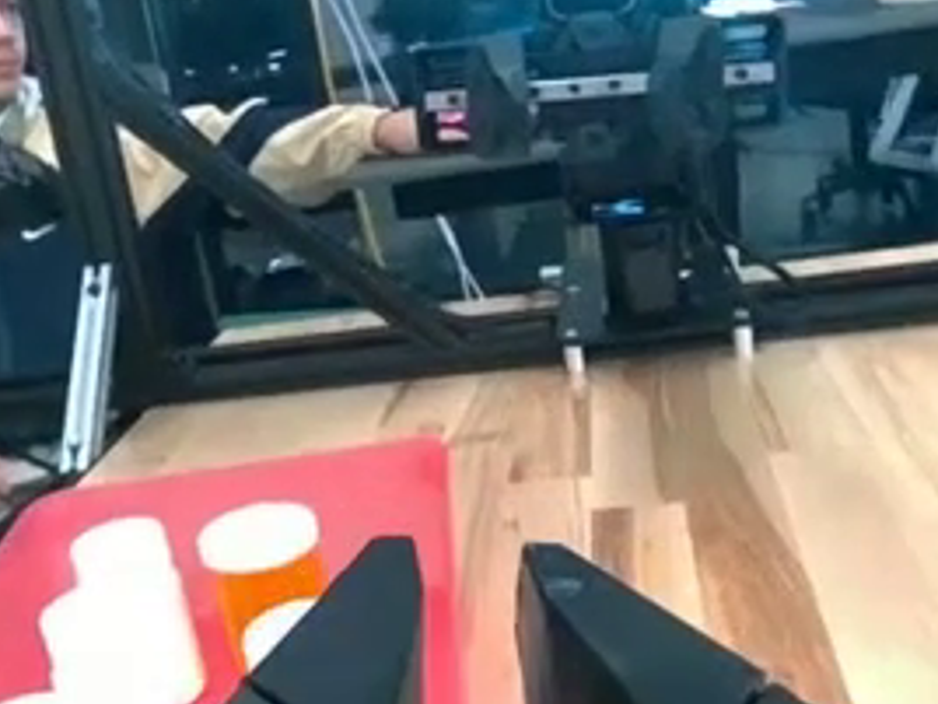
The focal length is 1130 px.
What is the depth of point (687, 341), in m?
0.753
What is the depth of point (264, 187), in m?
0.766
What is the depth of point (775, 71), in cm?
55.3
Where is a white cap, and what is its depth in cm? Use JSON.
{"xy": [260, 537], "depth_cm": 42.6}
